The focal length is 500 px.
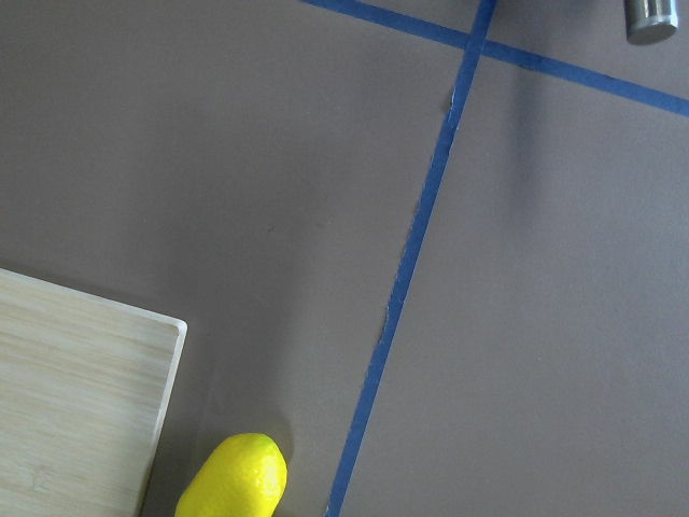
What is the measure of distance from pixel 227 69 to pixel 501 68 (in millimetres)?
178

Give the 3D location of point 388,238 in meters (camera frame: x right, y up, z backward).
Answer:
(0.028, 0.012, -0.331)

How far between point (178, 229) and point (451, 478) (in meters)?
0.252

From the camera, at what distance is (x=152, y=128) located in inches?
12.88

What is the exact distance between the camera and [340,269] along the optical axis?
0.333 meters

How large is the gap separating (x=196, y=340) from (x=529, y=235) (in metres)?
0.234

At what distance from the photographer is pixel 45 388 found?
0.325 m

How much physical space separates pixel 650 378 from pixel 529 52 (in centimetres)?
23.3

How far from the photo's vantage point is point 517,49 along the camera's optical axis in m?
0.322

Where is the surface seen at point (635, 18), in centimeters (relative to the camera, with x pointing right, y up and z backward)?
(12.3, 10.1, -21.0)

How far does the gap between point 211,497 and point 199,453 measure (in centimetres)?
4.9

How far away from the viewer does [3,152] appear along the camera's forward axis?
0.328 metres

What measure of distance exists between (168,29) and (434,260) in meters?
0.230

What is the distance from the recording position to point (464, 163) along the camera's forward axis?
1.075 feet

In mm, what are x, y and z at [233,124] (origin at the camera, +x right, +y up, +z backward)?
(-74, 87, -327)

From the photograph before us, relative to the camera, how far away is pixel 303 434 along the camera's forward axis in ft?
1.118

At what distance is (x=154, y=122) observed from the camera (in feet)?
1.072

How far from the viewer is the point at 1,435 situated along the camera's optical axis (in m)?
0.327
